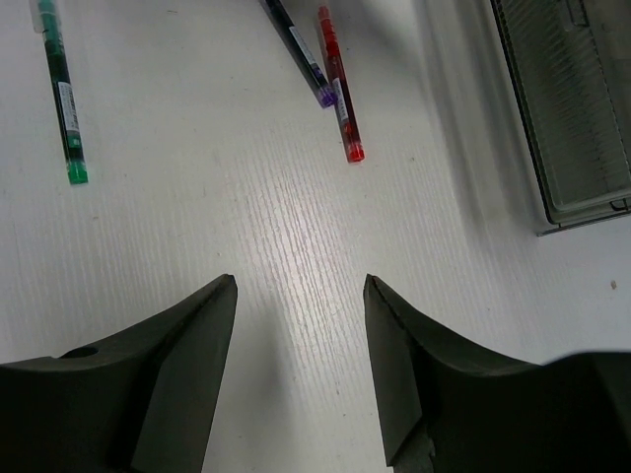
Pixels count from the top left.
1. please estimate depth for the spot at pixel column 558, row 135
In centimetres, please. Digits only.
26.5
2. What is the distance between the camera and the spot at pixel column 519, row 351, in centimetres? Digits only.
26.5
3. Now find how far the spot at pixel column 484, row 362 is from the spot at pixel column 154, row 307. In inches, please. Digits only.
7.6
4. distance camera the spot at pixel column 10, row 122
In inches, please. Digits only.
8.6
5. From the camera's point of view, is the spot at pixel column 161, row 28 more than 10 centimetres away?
yes
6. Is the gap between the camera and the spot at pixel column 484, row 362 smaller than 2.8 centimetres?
no
